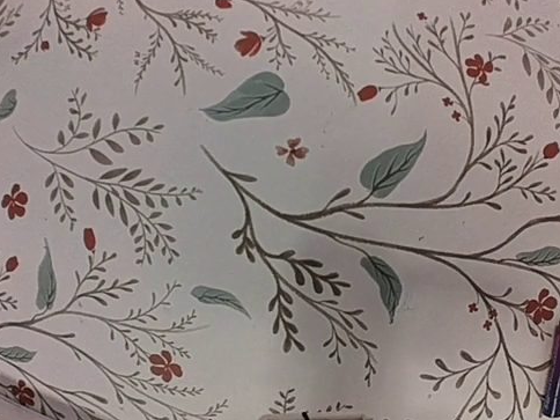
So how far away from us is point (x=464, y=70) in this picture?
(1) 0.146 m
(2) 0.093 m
(1) 0.146 m

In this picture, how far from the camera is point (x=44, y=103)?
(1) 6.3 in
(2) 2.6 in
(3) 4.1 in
(1) 6.3 in

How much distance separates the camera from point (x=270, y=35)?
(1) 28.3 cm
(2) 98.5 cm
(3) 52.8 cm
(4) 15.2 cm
(4) 15.2 cm

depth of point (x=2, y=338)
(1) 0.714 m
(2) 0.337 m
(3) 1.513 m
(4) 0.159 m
(4) 0.159 m

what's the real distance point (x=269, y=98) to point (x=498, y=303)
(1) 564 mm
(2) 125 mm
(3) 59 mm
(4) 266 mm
(2) 125 mm

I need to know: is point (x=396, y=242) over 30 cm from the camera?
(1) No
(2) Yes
(1) No

